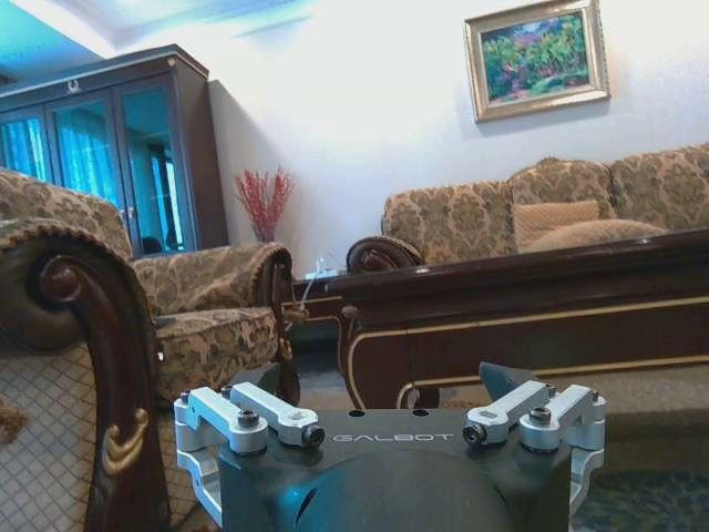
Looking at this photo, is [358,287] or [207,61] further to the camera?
[207,61]

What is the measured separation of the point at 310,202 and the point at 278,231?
0.992 ft

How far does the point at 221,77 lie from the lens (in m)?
3.123

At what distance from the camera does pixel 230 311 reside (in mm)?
1253

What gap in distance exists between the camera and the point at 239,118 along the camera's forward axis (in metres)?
3.101

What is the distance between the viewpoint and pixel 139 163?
284.0cm

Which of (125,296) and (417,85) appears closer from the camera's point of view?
(125,296)

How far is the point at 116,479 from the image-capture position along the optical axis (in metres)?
0.752

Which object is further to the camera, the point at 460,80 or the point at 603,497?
the point at 460,80

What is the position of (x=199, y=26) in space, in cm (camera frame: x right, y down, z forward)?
(-116.7, -180.4, 314.5)

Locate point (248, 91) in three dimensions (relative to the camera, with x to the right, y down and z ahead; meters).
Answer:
(-0.792, -1.296, 3.086)

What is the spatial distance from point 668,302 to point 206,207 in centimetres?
271.7

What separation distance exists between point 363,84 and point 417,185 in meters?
0.781

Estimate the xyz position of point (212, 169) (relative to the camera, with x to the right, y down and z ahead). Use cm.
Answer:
(-102.7, -72.7, 302.2)

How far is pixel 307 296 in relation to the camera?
217.7cm

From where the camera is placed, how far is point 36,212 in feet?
4.402

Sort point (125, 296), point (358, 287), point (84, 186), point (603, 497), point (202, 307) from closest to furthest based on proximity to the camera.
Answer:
point (358, 287), point (125, 296), point (603, 497), point (202, 307), point (84, 186)

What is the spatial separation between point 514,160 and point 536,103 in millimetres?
374

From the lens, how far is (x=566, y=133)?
2.710m

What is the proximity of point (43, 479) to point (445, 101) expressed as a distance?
9.162 feet

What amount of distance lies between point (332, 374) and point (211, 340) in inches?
52.89

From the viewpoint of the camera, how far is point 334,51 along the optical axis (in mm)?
2969

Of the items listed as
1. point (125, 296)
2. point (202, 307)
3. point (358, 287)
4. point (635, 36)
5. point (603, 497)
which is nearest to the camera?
point (358, 287)
